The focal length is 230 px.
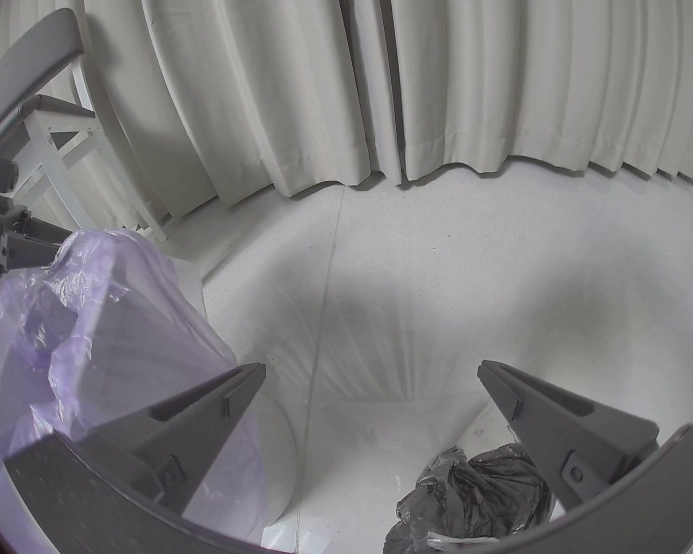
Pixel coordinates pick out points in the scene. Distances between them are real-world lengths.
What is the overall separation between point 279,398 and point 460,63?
668 millimetres

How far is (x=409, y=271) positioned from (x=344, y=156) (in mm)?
306

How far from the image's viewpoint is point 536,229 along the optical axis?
13.11 inches

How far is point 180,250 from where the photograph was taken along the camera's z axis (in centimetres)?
54.7

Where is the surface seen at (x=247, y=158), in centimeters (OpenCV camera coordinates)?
(-28.0, -31.7, 55.5)

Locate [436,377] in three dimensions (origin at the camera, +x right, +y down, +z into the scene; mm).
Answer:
(100, 117, 241)

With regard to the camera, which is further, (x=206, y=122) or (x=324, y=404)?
(x=206, y=122)

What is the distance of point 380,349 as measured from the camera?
11.00 inches

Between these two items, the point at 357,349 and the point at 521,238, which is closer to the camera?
the point at 357,349

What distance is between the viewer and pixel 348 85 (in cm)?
35.3

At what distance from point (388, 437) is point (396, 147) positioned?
487 millimetres

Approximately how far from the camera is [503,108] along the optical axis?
13.38 inches

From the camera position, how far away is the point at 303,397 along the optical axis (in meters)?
0.26

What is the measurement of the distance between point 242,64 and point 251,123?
182 mm

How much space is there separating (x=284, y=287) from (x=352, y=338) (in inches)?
6.10

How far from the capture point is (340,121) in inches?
16.08

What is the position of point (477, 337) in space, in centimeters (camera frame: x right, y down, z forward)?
(16.1, 7.8, 25.5)

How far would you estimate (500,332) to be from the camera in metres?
0.25

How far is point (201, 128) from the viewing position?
0.44m

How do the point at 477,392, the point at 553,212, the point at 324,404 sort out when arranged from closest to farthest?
the point at 477,392
the point at 324,404
the point at 553,212

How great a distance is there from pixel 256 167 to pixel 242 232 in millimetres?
209

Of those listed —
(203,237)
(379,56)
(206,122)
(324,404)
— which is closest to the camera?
(324,404)

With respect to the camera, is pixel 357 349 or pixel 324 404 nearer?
pixel 324 404
